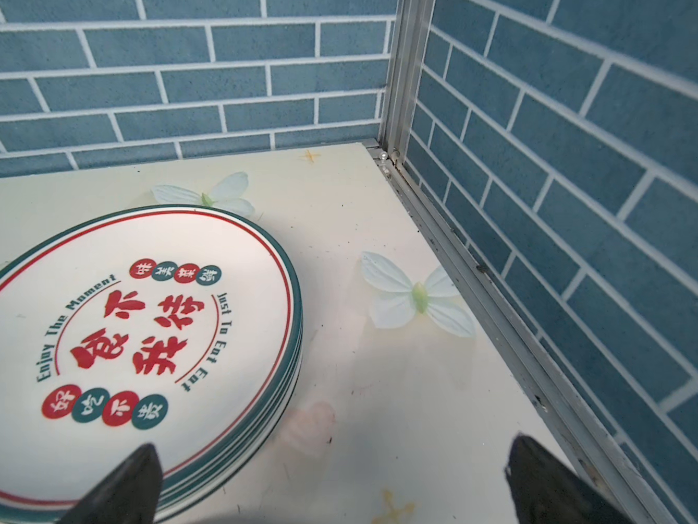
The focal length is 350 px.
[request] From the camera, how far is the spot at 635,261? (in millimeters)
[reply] 250 millimeters.
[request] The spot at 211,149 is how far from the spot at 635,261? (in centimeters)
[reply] 46.1 centimeters.
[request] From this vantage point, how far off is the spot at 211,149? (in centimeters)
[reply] 46.8 centimeters.
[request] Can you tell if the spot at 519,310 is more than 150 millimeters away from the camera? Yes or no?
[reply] Yes.
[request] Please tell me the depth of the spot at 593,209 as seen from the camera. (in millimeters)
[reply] 272 millimeters.
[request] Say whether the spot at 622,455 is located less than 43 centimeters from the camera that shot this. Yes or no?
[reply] Yes.
